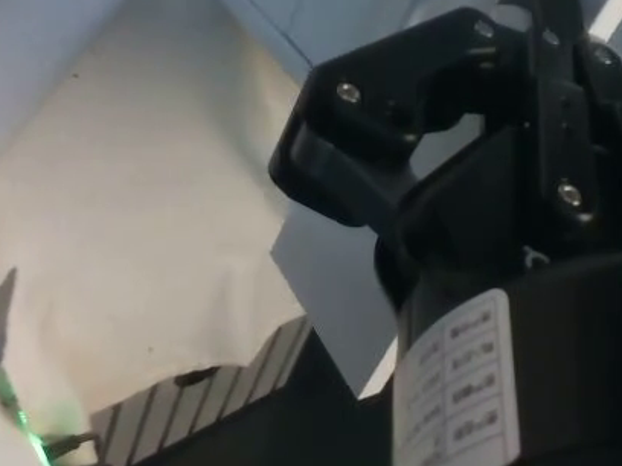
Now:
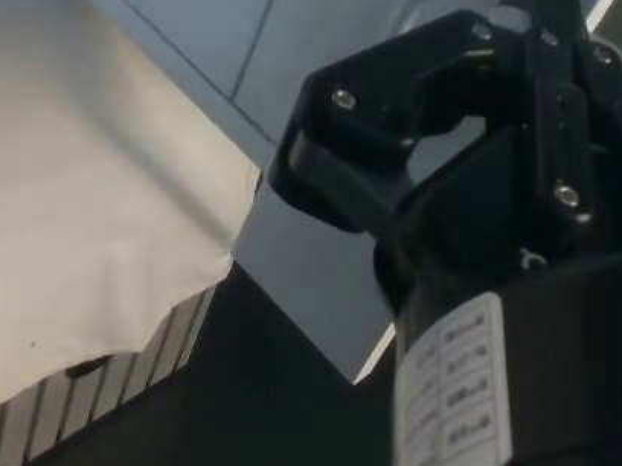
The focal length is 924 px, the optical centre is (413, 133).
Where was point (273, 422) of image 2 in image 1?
[362, 452]
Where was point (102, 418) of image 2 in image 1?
[202, 430]
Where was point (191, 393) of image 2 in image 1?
[285, 415]
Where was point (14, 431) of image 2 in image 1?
[123, 433]
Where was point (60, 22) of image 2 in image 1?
[210, 45]
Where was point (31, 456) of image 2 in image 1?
[135, 459]
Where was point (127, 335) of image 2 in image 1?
[235, 349]
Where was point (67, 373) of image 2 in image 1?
[177, 381]
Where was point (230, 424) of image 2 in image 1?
[321, 449]
